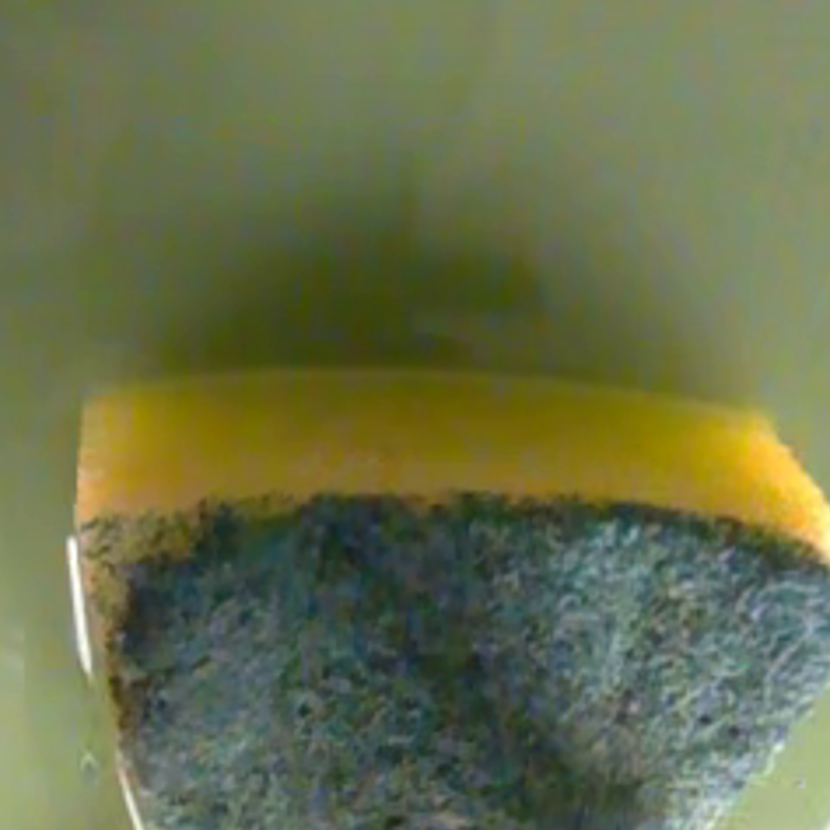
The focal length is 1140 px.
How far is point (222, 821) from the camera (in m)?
0.082
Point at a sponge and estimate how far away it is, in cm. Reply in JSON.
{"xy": [467, 590], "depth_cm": 7.4}
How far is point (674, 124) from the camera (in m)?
0.087
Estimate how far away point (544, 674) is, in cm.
7.7
